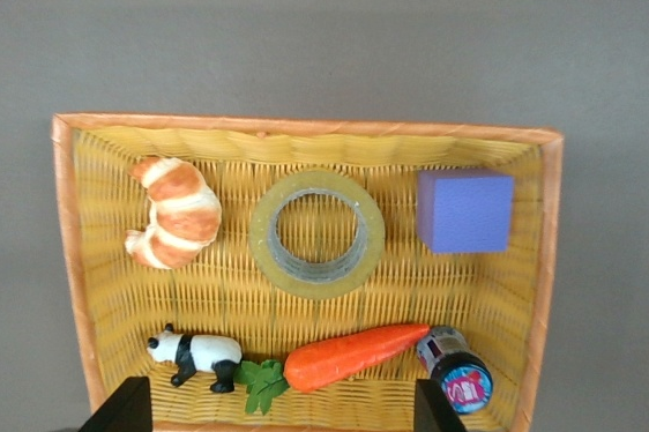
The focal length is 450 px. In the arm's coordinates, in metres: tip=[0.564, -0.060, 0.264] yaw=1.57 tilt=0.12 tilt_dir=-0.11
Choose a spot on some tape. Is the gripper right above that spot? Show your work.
Tape: pixel (311, 280)
Going straight down, the gripper lands at: (303, 245)
Offset right in the image ≈ 0.007 m
Offset up in the image ≈ -0.020 m
Image right, in the arm's axes = (cos(yaw), sin(yaw)) = (cos(1.57), sin(1.57)) = (0.001, 1.000)
Image up, in the arm's axes = (-sin(yaw), cos(yaw)) = (-1.000, 0.001)
Move = offset right * image right + offset up * image up = 0.007 * (0.001, 1.000) + (-0.020) * (-1.000, 0.001) = (0.020, 0.007) m
New position = tip + move = (0.564, -0.060) + (0.020, 0.007) = (0.584, -0.053) m
Length of the move = sqrt(0.020^2 + 0.007^2) = 0.021 m
Lined up (within 0.02 m)? 0.021 >= 0.02, so no
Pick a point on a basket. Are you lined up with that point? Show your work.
Basket: pixel (493, 295)
Going straight down, the gripper lands at: (303, 245)
Offset right in the image ≈ 0.176 m
Offset up in the image ≈ -0.046 m
Image right, in the arm's axes = (cos(yaw), sin(yaw)) = (cos(1.57), sin(1.57)) = (0.001, 1.000)
Image up, in the arm's axes = (-sin(yaw), cos(yaw)) = (-1.000, 0.001)
Move = offset right * image right + offset up * image up = 0.176 * (0.001, 1.000) + (-0.046) * (-1.000, 0.001) = (0.046, 0.176) m
New position = tip + move = (0.564, -0.060) + (0.046, 0.176) = (0.610, 0.116) m
Length of the move = sqrt(0.046^2 + 0.176^2) = 0.182 m
Lined up (within 0.02 m)? 0.182 >= 0.02, so no
